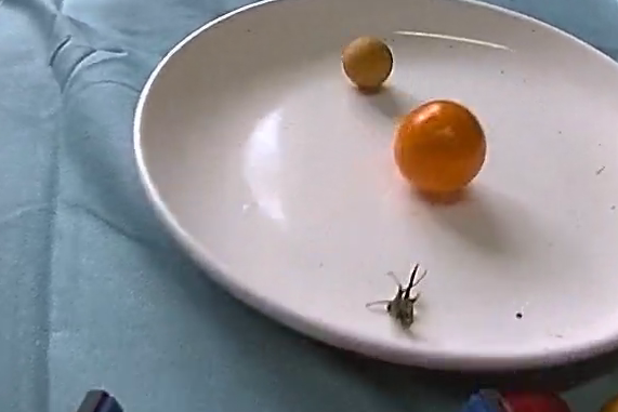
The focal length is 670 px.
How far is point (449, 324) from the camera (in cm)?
23.0
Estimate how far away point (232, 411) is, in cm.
21.0
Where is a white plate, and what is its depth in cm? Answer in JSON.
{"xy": [614, 256], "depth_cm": 25.7}
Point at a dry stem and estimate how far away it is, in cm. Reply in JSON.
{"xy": [403, 301], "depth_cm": 23.6}
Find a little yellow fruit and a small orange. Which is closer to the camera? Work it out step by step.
Little yellow fruit: at (369, 62), depth ≈ 32.7 cm
Small orange: at (437, 144), depth ≈ 26.4 cm
Compare the depths: 26.4 < 32.7
Answer: small orange
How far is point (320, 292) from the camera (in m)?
0.24
